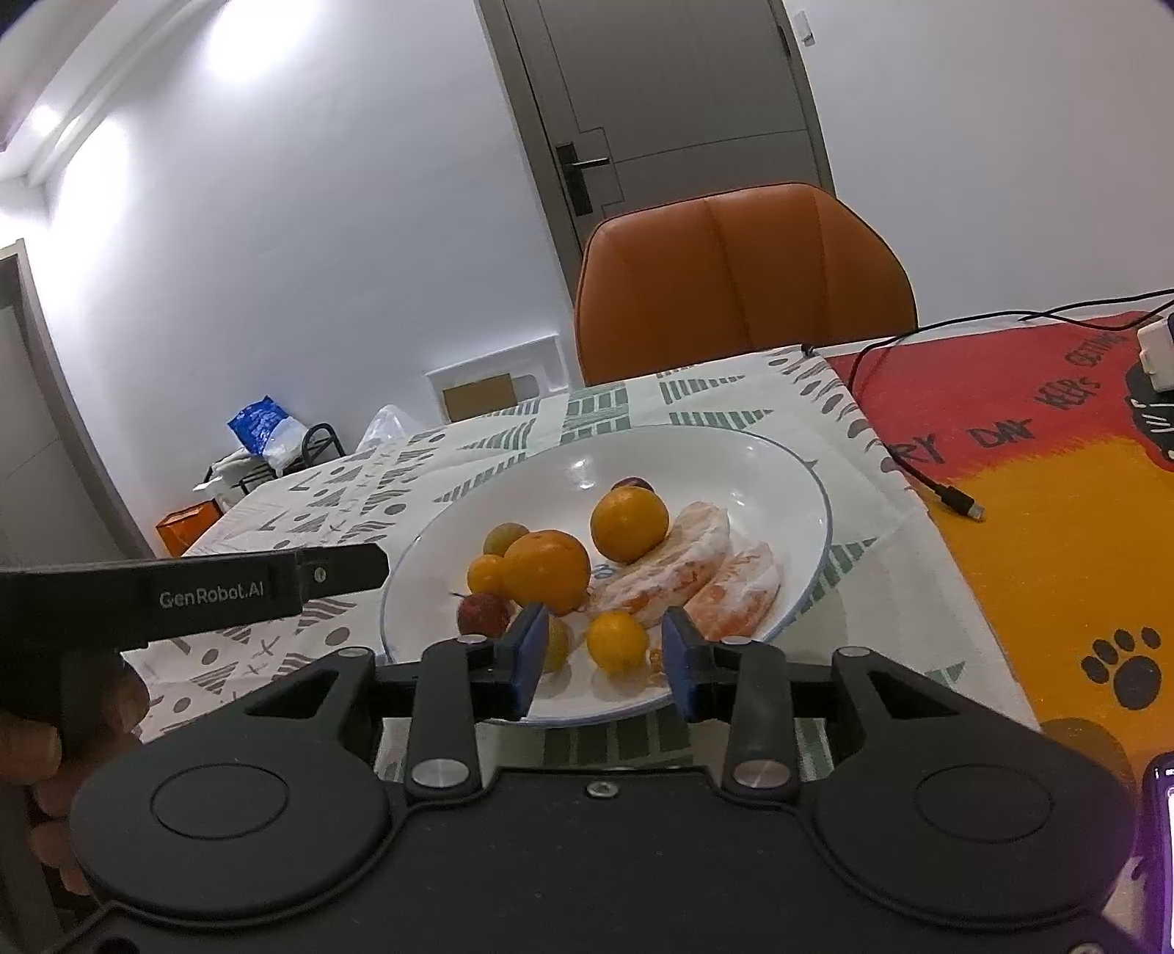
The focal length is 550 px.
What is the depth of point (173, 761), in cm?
4.6
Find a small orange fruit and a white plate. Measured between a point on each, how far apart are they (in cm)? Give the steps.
Small orange fruit: pixel (617, 641), depth ≈ 19.8 cm
White plate: pixel (772, 494), depth ≈ 24.9 cm
Gap in the image plane ≈ 9.1 cm
Depth gap = 24.9 - 19.8 = 5.1 cm
Straight-line distance = √(gap in the image plane² + depth gap²) = √(9.1² + 5.1²) = 10.4 cm
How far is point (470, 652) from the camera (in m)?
0.091
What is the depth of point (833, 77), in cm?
107.6
